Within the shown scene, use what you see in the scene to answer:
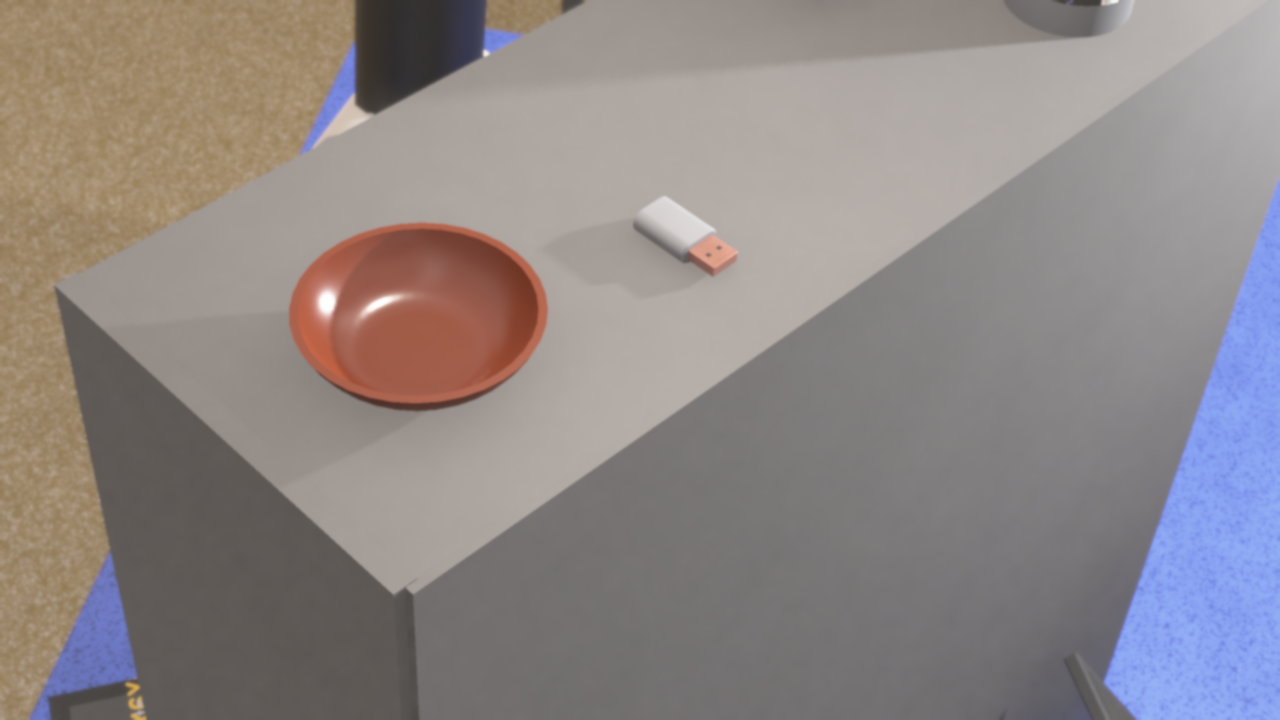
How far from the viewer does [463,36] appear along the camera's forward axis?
49.45 inches

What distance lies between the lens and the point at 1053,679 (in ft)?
3.853

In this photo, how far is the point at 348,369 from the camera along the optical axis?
67.0 centimetres

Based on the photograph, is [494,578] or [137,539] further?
[137,539]

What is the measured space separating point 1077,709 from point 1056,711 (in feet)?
0.124

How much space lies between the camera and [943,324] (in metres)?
0.787

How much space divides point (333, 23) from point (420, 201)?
2568 mm

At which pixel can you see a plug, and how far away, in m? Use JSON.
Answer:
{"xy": [684, 236], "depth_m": 0.716}

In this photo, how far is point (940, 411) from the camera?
833 millimetres

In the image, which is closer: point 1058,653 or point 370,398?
point 370,398

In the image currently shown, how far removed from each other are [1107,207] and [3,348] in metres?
2.130

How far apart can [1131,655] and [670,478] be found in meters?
0.717

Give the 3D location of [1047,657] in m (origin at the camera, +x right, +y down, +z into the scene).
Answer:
(0.221, 0.162, 1.141)

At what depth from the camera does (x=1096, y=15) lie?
81.4 cm

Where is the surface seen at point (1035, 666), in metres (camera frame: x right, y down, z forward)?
(0.214, 0.166, 1.134)

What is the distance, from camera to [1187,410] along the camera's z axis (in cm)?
107.5

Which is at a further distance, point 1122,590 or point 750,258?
point 1122,590

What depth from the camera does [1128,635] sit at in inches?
52.70
